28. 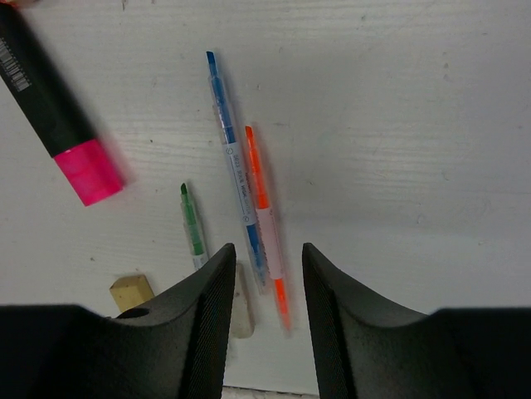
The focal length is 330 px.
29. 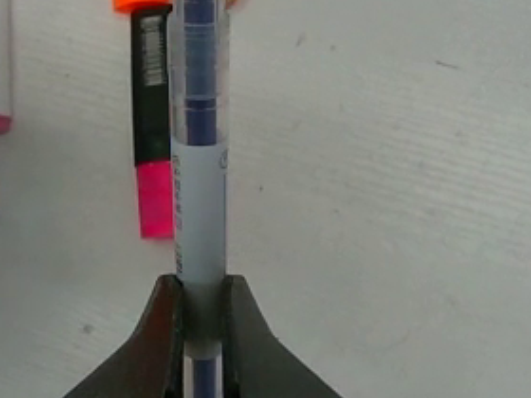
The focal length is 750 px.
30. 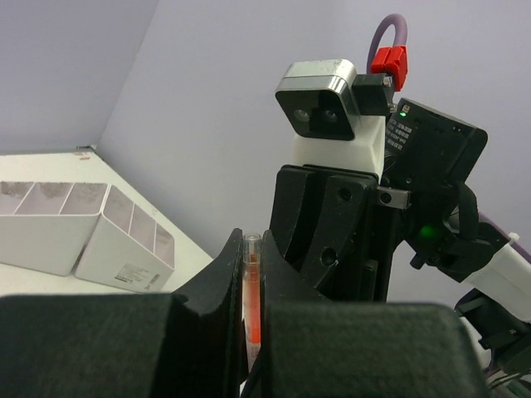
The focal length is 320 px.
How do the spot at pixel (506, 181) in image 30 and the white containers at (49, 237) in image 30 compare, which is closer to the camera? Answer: the white containers at (49, 237) in image 30
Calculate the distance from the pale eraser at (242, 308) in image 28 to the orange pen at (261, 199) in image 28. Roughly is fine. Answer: 3in
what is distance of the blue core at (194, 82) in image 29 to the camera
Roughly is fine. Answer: 5in
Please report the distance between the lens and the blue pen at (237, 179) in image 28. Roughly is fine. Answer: 7in
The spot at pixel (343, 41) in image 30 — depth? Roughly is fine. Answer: 26in
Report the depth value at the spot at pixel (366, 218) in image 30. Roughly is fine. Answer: 7in
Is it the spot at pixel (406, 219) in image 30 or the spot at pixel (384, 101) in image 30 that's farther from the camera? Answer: the spot at pixel (406, 219) in image 30
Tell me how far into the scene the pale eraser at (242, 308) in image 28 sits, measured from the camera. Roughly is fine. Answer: 8in
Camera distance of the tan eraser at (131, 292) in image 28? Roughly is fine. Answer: 9in
